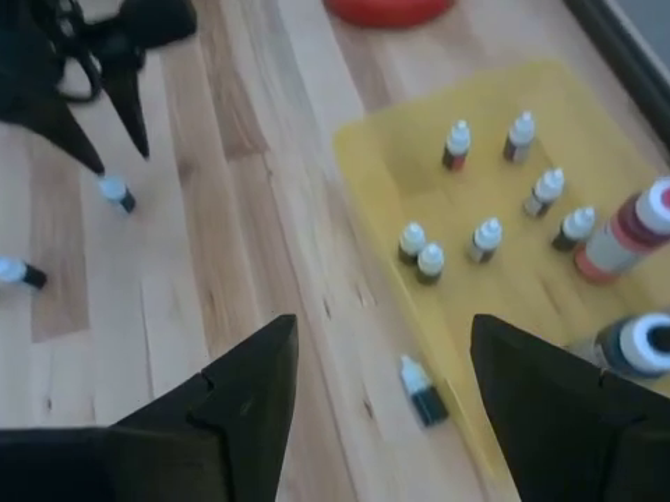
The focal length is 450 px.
The point at 353,324 sits 335 millimeters from the camera.
The depth of the yellow mat at pixel 494,154 exceeds that of the point at 589,292 by 53 millimeters.
The range from the camera to the point at 532,303 is 329 millimeters.
Of the point at 366,420 and the point at 187,255, the camera is closer to the point at 366,420.
In camera coordinates, the point at 434,237 has a depth of 356 millimeters.
The point at 528,198 has a depth from the camera of 349 millimeters.
